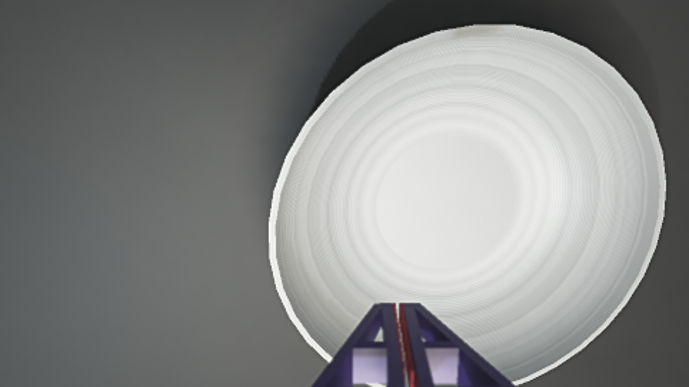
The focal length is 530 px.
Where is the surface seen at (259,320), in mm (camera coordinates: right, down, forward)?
(-50, 74, 308)

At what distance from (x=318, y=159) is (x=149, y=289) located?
124mm

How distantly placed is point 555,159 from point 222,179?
17.6 cm

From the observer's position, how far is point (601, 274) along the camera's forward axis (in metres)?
0.285

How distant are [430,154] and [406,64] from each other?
5.8 centimetres

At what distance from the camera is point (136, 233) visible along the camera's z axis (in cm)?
28.2

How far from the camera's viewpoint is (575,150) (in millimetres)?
276

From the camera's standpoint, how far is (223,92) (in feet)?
0.860

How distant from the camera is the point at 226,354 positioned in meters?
0.314

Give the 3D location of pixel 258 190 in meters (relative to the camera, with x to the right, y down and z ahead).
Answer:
(-0.046, -0.001, 0.281)

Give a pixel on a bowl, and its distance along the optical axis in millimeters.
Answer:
(472, 197), 291 millimeters

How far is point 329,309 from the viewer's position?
28.0 cm

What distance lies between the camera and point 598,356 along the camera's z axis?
0.344 metres

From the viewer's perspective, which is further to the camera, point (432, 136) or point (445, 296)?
point (445, 296)

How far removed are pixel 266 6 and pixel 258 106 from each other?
0.155 ft

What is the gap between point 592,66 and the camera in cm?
23.2
